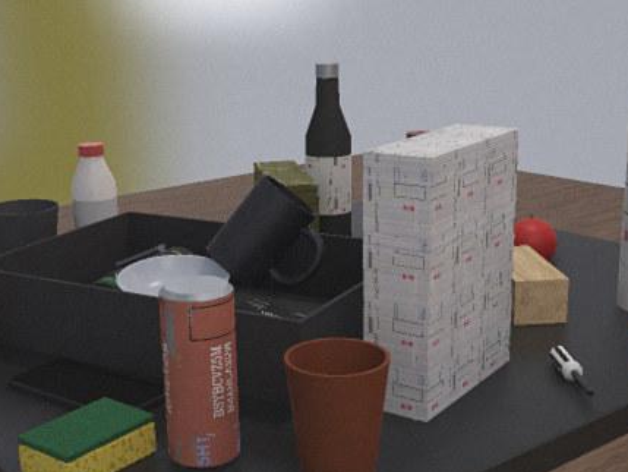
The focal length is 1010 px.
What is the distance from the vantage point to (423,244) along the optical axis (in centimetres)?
75.9

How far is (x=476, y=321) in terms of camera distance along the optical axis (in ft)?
2.778

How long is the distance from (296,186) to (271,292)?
0.577 ft

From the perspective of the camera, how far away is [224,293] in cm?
69.6

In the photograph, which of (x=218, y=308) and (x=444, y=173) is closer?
(x=218, y=308)

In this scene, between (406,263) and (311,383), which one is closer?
(311,383)

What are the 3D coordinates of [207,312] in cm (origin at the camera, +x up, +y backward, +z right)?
(-5.3, -68.8, -7.3)

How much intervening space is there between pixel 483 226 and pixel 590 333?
0.734ft

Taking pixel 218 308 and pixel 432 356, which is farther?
pixel 432 356

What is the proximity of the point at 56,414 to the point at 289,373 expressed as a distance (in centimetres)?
25.0

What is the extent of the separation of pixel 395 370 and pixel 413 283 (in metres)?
0.076

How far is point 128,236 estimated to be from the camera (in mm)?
1197

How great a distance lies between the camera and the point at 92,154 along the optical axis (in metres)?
1.169

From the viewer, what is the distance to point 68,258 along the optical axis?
3.628 feet

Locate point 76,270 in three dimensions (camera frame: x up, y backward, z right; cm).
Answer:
(-3.9, -112.1, -26.7)

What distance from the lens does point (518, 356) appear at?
0.928 meters

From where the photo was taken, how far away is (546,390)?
853 mm
